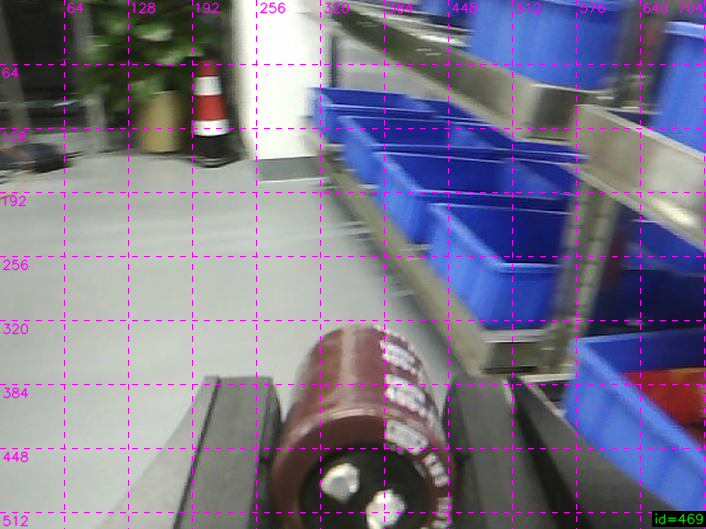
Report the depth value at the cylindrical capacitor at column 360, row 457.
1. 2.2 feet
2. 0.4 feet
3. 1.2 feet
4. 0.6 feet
2
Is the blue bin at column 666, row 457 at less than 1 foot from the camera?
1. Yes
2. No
2
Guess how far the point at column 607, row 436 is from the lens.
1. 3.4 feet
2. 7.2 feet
1
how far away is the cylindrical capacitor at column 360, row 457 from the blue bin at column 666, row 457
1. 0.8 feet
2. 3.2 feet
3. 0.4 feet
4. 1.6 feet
2
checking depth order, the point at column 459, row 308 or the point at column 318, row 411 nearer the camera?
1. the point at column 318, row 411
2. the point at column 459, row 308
1
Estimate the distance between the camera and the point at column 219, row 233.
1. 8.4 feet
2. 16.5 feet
1
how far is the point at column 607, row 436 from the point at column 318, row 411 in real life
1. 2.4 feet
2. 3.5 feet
2
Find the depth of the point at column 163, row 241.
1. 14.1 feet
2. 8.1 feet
2
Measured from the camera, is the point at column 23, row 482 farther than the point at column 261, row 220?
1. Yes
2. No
2
